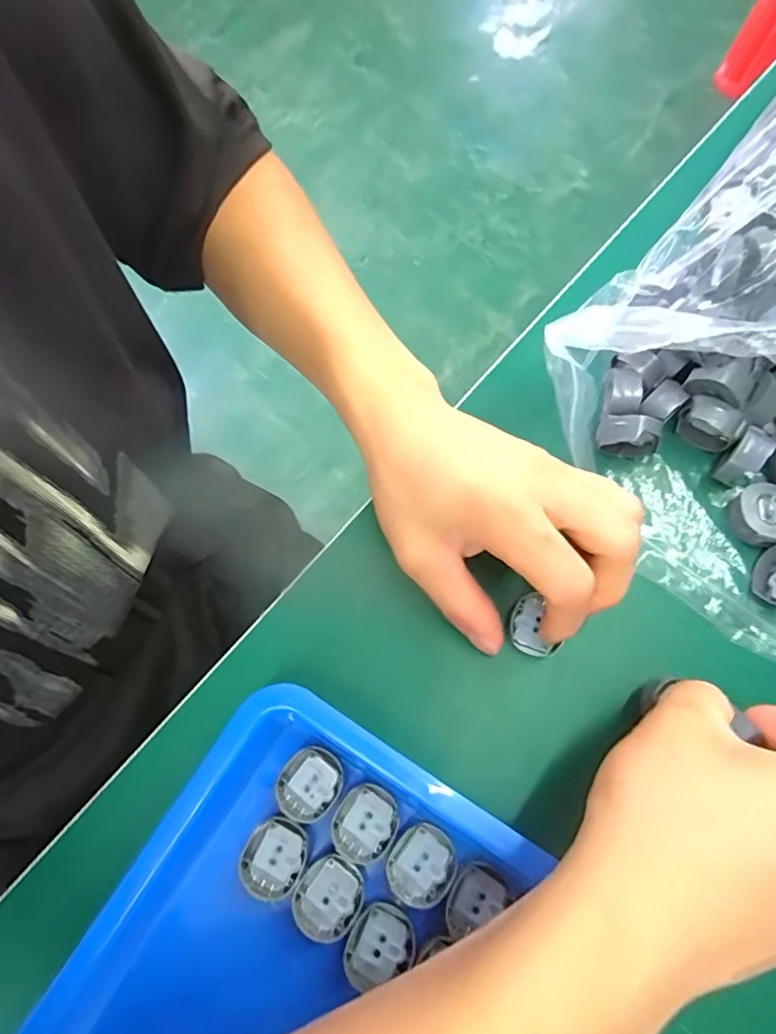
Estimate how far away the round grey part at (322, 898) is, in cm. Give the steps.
Opposite edges: (347, 862), (307, 938)
Real size ~ 3.4 cm
Apparent size = sqrt((347 - 307)**2 + (938 - 862)**2) = 86 px
Focal length ~ 550 px
Distance = focal length * real size / apparent size = 550 * 3.4 / 86 = 21.7 cm
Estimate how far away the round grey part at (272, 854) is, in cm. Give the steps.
Opposite edges: (293, 823), (252, 896)
Real size ~ 3.4 cm
Apparent size = sqrt((293 - 252)**2 + (896 - 823)**2) = 84 px
Distance = focal length * real size / apparent size = 550 * 3.4 / 84 = 22.3 cm
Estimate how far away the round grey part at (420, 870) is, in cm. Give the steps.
Opposite edges: (420, 822), (420, 909)
Real size ~ 3.5 cm
Apparent size = 909 - 822 = 87 px
Distance = focal length * real size / apparent size = 550 * 3.5 / 87 = 22.1 cm
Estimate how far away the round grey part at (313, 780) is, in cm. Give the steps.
Opposite edges: (309, 746), (309, 823)
Real size ~ 3.2 cm
Apparent size = 823 - 746 = 77 px
Distance = focal length * real size / apparent size = 550 * 3.2 / 77 = 22.9 cm
